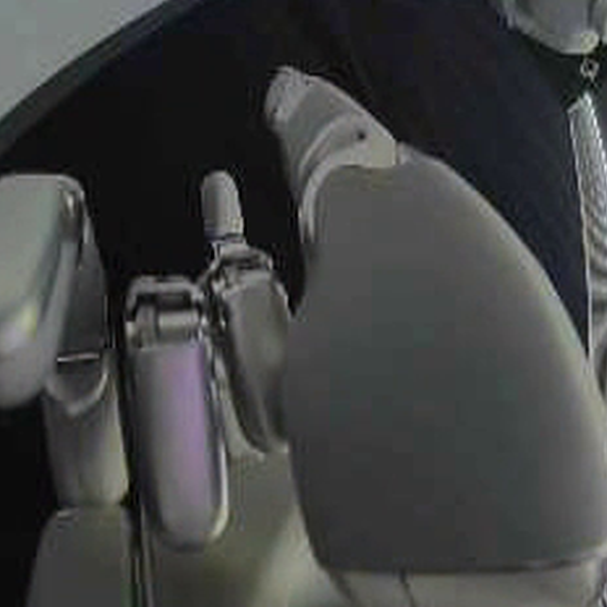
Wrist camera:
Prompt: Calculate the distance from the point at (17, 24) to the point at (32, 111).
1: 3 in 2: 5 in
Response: 1

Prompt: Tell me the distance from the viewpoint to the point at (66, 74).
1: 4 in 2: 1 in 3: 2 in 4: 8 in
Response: 4

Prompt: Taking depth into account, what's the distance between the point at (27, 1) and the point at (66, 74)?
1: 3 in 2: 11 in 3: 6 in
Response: 1

